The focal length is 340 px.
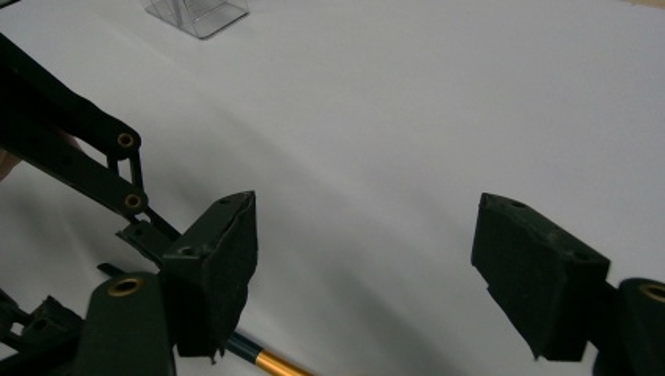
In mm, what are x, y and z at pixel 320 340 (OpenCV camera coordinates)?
(-5, 67, 150)

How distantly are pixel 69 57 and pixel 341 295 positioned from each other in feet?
1.244

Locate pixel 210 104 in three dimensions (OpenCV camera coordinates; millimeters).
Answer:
(-93, -65, 263)

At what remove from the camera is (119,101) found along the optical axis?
286 millimetres

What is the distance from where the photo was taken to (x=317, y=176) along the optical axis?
0.205 m

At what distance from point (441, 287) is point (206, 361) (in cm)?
11.2

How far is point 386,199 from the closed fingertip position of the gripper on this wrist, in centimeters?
7.9

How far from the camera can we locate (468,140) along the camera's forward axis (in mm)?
204

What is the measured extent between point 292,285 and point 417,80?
0.166 meters

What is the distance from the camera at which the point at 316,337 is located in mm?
151

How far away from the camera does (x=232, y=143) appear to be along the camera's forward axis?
233 millimetres

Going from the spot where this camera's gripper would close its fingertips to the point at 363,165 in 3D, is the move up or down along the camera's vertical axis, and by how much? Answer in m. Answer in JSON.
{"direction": "up", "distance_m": 0.020}

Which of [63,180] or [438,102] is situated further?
[438,102]

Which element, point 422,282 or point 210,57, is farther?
point 210,57

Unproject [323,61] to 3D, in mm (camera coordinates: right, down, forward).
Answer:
(-7, -101, 273)

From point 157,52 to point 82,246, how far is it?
206 millimetres

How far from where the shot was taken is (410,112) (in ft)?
0.737

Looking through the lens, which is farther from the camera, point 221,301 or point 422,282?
point 422,282

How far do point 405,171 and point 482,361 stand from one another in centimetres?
10.2

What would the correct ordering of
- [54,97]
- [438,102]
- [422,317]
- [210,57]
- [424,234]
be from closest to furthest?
[54,97]
[422,317]
[424,234]
[438,102]
[210,57]

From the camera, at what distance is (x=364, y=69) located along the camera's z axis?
259 mm

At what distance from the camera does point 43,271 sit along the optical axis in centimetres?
19.6

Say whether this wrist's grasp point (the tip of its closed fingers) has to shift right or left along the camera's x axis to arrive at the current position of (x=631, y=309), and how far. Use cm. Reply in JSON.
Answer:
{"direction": "right", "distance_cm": 4.3}

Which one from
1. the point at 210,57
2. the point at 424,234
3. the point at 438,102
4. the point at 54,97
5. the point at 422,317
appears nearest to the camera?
the point at 54,97

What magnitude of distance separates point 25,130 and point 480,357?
0.601 feet

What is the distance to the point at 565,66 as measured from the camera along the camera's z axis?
0.229 meters

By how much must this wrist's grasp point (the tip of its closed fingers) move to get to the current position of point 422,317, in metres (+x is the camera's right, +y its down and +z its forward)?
(0.031, 0.050, 0.037)
